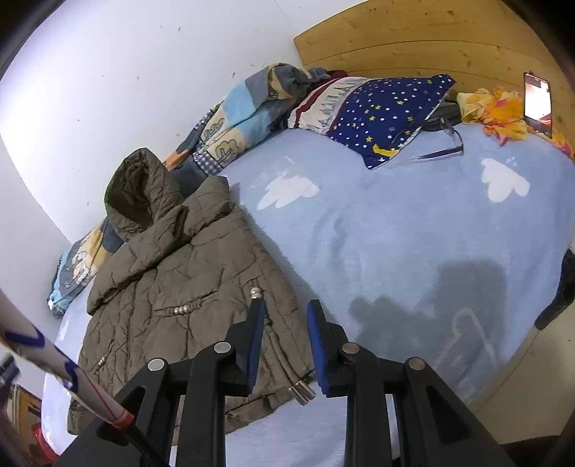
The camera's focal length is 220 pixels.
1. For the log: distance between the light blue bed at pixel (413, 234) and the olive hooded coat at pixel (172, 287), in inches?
13.8
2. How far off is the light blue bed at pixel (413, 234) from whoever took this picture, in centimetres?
23.3
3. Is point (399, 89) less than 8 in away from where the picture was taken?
nope
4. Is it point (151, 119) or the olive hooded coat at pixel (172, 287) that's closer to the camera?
olive hooded coat at pixel (172, 287)
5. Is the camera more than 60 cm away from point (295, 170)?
nope
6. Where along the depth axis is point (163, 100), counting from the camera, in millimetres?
854
